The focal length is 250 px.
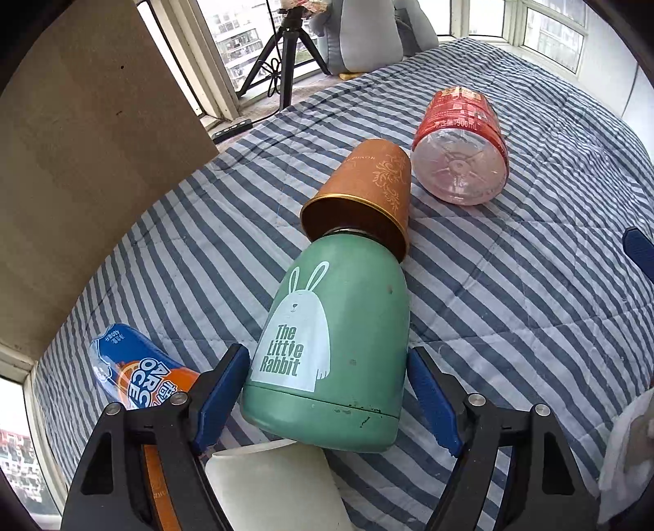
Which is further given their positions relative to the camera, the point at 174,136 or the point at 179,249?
the point at 174,136

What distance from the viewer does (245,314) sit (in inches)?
7.52

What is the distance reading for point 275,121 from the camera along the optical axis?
29.7 centimetres

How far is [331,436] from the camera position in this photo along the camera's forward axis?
74 mm

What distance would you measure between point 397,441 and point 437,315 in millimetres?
93

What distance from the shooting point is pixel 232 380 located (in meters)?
0.089

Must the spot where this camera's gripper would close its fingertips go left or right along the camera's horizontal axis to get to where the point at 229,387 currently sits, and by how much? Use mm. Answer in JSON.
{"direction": "left", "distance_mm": 38}

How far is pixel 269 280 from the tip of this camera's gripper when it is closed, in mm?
90

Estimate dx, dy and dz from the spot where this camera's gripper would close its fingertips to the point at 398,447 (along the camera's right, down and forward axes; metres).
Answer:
(0.046, 0.076, 0.004)

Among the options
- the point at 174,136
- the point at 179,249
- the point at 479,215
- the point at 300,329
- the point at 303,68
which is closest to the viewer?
the point at 300,329

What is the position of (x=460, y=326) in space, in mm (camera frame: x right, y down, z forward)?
(95, 35, 162)

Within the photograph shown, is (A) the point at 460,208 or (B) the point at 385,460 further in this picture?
(A) the point at 460,208

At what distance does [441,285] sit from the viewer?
6.99 inches

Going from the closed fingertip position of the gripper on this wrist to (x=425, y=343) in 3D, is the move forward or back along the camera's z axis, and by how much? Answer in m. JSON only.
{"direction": "forward", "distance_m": 0.032}

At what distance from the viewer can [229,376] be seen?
86mm

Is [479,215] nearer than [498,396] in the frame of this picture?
No

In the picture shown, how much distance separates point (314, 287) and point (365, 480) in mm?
137

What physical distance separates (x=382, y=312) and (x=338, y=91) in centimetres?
36.2

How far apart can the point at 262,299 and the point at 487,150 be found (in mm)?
208

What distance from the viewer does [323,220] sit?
16.3cm

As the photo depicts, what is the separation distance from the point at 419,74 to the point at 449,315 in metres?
0.436

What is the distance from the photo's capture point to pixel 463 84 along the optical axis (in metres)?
0.307

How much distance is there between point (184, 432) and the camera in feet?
0.178

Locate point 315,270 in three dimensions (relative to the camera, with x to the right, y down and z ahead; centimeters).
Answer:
(-0.6, -0.4, 11.1)

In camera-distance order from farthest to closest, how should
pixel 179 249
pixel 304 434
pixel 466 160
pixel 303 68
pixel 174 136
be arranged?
pixel 303 68
pixel 174 136
pixel 179 249
pixel 466 160
pixel 304 434

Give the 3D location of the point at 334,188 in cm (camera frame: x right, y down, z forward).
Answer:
(0.4, -5.4, 14.4)

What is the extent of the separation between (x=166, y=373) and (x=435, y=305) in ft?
0.627
